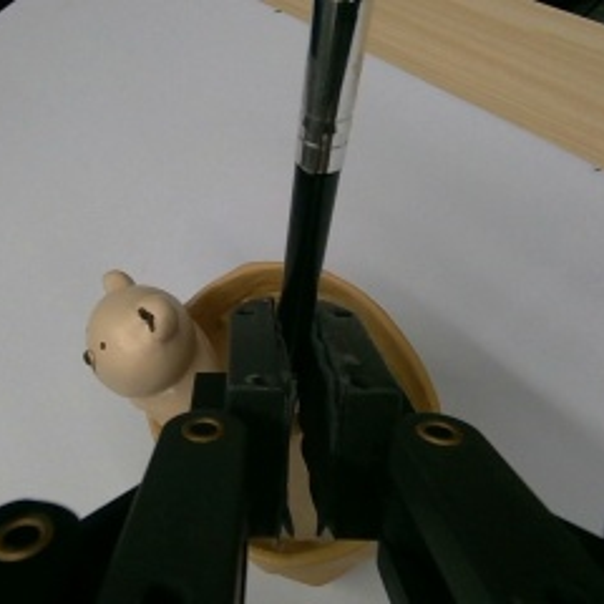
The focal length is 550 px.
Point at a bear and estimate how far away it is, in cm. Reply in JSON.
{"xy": [147, 356], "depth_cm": 12.0}
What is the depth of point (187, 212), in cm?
26.3
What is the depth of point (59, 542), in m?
0.06
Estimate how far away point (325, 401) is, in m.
0.08
